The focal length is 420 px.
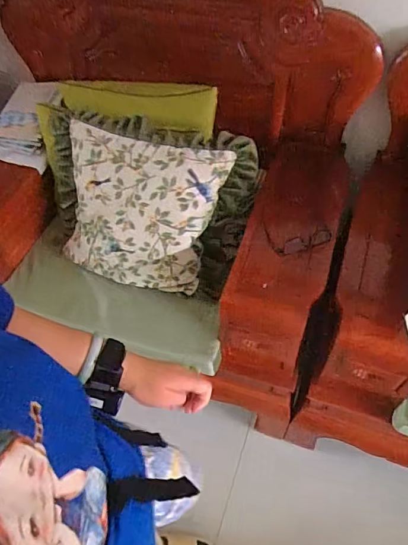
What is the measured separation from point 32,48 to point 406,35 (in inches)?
39.83

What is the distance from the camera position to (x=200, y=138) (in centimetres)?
108.3

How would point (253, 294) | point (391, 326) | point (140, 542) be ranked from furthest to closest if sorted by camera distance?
point (253, 294) > point (391, 326) > point (140, 542)

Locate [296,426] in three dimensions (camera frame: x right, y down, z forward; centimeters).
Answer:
(26.3, 43.6, 119.9)

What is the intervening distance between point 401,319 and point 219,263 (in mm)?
470

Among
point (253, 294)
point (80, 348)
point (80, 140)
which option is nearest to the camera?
point (80, 348)

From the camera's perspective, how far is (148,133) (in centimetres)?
107.6

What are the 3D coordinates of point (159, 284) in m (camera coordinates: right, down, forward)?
(-0.116, 0.030, 1.093)

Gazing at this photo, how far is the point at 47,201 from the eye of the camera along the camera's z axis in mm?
1211

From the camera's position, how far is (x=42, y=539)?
285 millimetres

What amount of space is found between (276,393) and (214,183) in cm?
57.0

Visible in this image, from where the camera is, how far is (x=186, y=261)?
3.523 ft

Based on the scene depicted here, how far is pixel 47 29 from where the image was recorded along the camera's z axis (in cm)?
117.2

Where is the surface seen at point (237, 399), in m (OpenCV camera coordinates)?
(0.096, 0.364, 1.216)

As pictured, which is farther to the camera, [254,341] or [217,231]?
[217,231]

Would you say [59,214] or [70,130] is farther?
[59,214]

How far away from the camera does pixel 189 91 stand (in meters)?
1.12

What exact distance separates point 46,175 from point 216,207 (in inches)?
19.65

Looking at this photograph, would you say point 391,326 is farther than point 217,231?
No

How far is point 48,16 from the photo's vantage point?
115.1 cm

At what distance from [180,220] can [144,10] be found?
1.681 feet

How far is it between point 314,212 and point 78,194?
0.61 metres

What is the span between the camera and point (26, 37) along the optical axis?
3.973 feet
